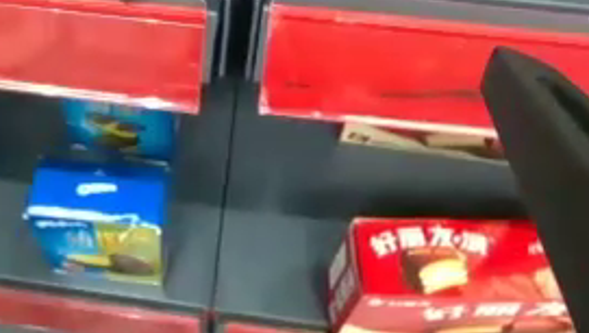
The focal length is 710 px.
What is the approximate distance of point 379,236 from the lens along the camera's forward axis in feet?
1.588

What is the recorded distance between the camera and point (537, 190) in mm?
116

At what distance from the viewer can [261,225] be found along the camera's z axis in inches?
22.49

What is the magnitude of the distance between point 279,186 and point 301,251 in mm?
56

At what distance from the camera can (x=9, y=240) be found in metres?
0.517

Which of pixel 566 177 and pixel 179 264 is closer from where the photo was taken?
pixel 566 177

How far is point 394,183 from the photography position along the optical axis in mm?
601

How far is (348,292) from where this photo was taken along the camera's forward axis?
0.495m

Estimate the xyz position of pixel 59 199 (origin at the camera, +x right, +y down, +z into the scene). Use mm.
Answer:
(-153, 22, 449)

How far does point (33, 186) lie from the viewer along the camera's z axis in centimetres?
45.2

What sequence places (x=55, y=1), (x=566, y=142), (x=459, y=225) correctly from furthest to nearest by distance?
(x=459, y=225), (x=55, y=1), (x=566, y=142)

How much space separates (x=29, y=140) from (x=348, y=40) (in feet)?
1.317

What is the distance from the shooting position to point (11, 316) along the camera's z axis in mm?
530

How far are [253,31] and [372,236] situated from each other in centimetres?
27.9

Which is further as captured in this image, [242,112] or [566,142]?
[242,112]

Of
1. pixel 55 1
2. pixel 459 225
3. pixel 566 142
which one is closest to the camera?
pixel 566 142

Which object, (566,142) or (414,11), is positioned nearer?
(566,142)

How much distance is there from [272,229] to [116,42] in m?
0.362

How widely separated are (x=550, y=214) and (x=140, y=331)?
0.474 meters

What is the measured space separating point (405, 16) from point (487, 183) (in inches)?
16.11

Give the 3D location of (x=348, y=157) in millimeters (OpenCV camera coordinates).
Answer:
(42, -8, 606)

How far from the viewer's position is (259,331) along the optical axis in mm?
544

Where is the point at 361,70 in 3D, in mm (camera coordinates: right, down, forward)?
(20, -30, 230)
